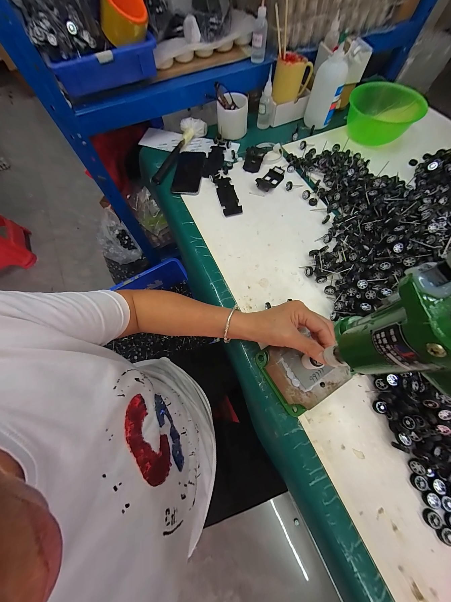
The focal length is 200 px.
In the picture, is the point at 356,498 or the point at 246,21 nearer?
the point at 356,498

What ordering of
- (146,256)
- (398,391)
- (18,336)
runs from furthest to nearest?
(146,256) → (398,391) → (18,336)

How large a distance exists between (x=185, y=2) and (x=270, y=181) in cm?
70.2

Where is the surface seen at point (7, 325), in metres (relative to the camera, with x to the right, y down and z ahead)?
(-0.196, 0.022, 0.178)

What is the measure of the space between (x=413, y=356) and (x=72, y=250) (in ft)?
6.109

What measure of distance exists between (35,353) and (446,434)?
0.536m

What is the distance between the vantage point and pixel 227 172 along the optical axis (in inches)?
21.49

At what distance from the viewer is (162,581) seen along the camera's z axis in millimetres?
159

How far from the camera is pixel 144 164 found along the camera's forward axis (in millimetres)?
660

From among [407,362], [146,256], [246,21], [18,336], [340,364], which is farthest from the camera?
[146,256]

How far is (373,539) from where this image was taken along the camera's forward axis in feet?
0.882

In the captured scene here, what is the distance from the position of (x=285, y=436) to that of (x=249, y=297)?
250mm

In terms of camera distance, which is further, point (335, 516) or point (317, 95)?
point (317, 95)

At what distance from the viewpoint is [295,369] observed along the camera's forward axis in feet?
1.055

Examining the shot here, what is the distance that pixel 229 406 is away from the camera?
60.5 cm

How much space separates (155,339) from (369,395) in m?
0.852

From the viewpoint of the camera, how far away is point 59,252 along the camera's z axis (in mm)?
1462

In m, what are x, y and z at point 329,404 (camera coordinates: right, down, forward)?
(0.177, 0.176, 0.336)

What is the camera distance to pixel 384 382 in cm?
32.9

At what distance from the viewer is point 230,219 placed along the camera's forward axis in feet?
1.599

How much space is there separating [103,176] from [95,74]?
22.6 centimetres

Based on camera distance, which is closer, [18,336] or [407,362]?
[407,362]

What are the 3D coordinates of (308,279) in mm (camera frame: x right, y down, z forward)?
(178, -45, 424)
